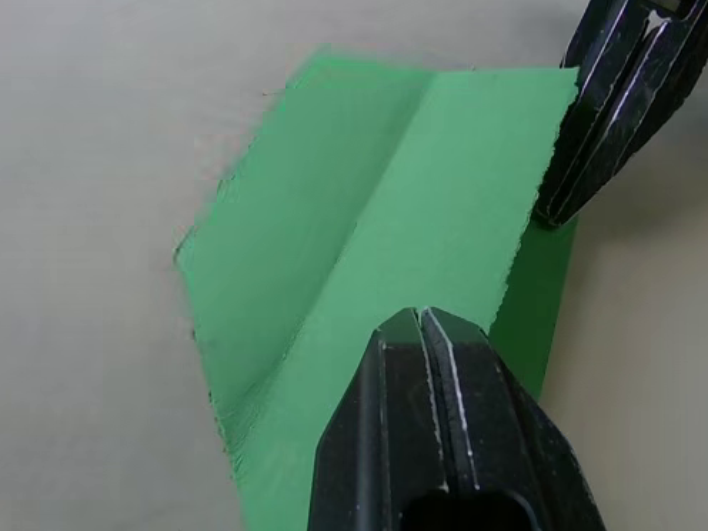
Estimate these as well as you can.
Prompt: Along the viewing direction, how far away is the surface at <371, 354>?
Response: Around 7.5 cm.

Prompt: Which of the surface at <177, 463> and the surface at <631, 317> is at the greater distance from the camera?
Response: The surface at <631, 317>.

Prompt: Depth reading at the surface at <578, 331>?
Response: Around 13.6 cm.

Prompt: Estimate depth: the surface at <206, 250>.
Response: Around 14.0 cm.

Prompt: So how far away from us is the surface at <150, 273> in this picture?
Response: Around 14.2 cm.

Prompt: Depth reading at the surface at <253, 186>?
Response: Around 14.4 cm.

